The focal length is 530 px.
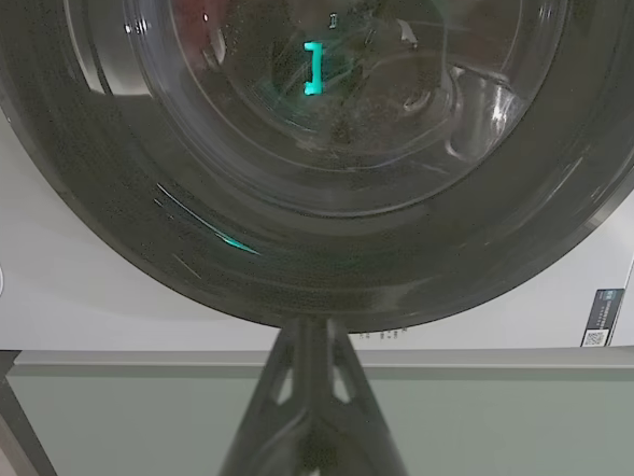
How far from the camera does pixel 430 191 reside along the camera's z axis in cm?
42.5

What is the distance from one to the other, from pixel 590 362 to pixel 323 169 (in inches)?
12.95

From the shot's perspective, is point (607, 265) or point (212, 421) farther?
point (212, 421)

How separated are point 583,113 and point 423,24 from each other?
13.1 centimetres

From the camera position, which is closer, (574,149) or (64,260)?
(574,149)

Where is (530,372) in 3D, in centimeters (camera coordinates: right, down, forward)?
(21.0, 13.2, 51.3)

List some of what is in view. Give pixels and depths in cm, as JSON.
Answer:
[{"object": "door", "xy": [609, 147], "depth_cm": 36.9}]

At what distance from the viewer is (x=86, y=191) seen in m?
0.41

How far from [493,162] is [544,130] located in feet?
0.14

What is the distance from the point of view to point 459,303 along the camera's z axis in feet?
1.38

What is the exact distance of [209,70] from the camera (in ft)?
1.39

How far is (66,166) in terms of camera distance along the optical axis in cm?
39.8

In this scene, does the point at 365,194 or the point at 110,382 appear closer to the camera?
the point at 365,194

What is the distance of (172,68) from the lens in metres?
0.42

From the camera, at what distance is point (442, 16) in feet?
1.24

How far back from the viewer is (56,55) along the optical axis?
36.8 centimetres

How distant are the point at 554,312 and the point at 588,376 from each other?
0.10m

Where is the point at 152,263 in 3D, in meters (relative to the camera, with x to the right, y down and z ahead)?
(-0.133, 0.020, 0.430)
